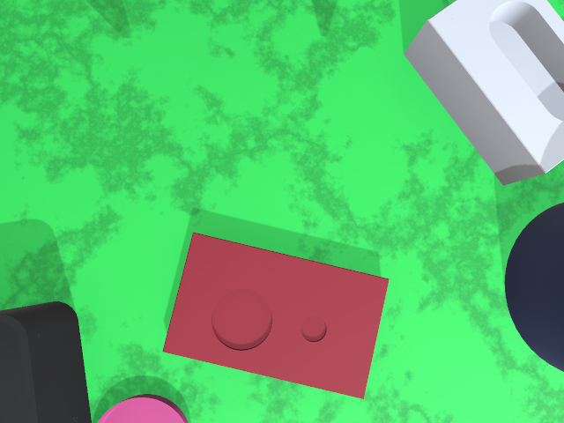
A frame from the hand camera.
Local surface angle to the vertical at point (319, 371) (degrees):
90
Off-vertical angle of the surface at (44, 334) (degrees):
0
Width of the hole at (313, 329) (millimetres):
14
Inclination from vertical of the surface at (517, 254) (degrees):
3
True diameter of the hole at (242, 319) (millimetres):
34
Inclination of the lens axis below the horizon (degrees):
84
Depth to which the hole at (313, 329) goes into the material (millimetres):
3
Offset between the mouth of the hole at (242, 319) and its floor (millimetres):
4
